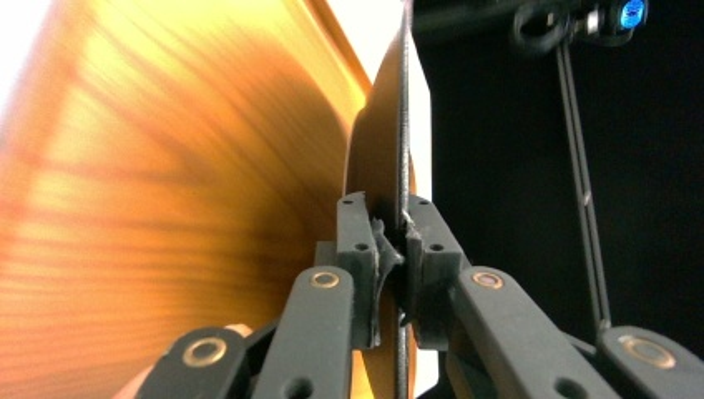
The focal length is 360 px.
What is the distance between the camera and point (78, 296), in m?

About 0.094 m

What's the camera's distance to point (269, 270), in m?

About 0.173 m

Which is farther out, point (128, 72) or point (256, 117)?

Point (256, 117)

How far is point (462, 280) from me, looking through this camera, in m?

About 0.069 m

